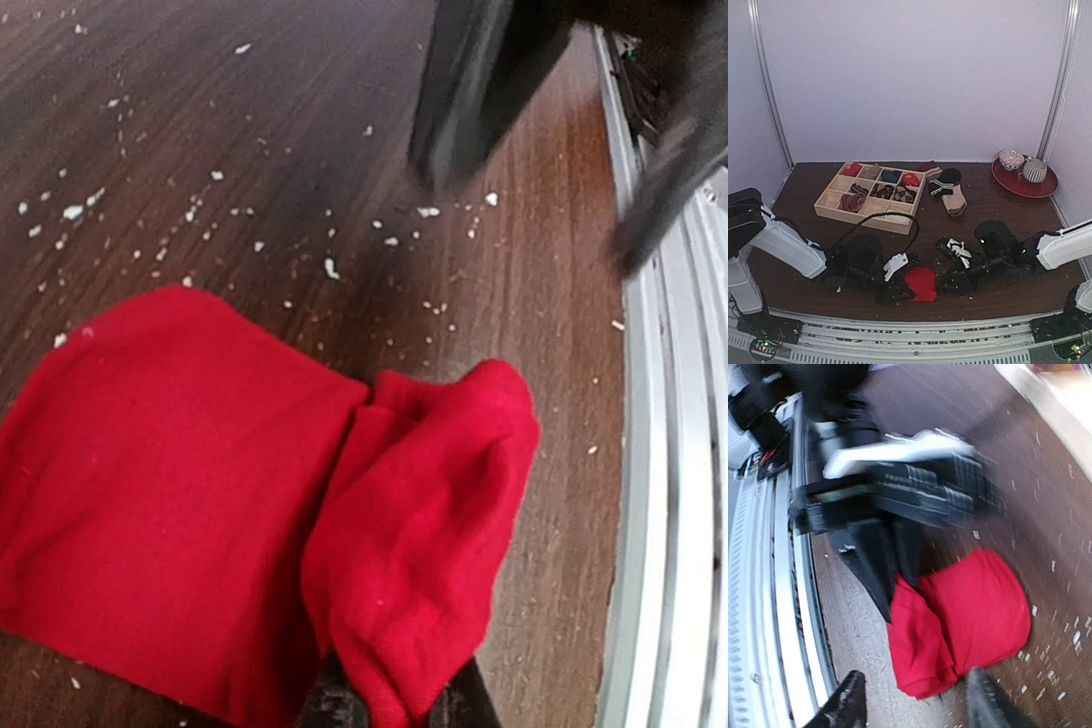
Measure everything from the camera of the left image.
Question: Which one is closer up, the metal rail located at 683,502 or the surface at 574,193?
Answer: the metal rail located at 683,502

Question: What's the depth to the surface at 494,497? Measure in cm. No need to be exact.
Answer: 8 centimeters

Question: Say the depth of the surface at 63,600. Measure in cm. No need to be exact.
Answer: 8 centimeters

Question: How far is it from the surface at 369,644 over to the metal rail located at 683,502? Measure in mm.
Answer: 145 millimeters

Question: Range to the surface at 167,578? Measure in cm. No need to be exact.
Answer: 9 centimeters

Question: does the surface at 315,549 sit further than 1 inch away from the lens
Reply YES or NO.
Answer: YES

